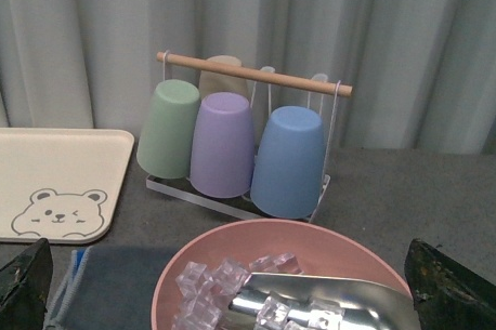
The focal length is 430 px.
I can touch the metal scoop with my fingertips by moving 13.0 centimetres to the right, 18.3 centimetres down and 13.6 centimetres forward.
